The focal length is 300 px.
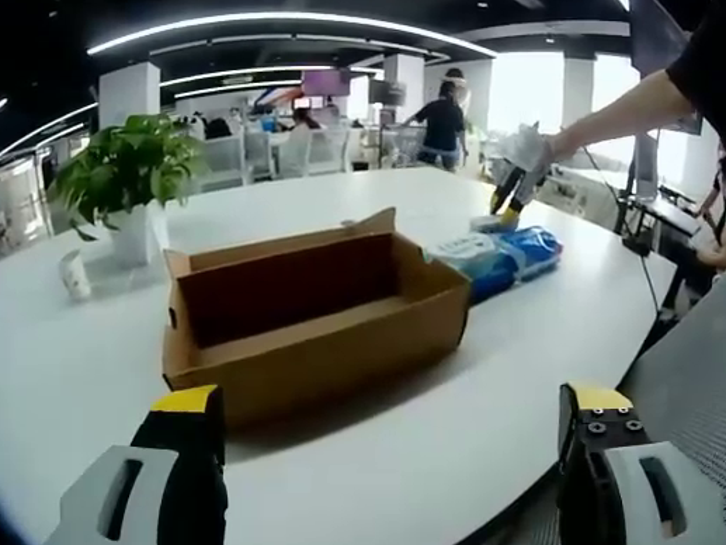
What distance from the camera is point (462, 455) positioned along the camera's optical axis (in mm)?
208

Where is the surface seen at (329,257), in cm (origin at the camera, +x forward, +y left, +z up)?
(37.1, 4.2, 1.8)

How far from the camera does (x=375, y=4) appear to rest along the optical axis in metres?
3.185

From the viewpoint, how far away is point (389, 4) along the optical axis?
3178 millimetres

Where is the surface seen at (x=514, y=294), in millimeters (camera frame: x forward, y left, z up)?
(418, -234, -35)

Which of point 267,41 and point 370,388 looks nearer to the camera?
point 370,388

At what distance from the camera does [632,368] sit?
0.249 m

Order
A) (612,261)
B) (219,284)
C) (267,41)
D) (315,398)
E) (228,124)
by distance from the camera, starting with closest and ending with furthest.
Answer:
(315,398), (219,284), (612,261), (228,124), (267,41)

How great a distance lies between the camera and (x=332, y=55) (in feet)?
18.002

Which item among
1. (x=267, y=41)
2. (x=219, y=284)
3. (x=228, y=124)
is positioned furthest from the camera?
(x=267, y=41)

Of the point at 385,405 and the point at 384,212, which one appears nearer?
the point at 385,405

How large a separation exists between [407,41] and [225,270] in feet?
20.763

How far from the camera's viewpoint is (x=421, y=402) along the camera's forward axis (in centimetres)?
26.4

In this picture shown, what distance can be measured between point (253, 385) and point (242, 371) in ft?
0.062

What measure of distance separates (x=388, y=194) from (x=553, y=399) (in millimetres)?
769

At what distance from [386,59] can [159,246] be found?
22.688 ft

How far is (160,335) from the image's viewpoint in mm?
337

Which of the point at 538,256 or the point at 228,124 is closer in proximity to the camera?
the point at 538,256

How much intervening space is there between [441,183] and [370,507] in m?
1.065

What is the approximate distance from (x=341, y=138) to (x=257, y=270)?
2432 millimetres

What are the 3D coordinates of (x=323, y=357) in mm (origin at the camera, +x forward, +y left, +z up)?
(233, 32, -68)

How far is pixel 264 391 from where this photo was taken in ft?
0.724

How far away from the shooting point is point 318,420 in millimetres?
248
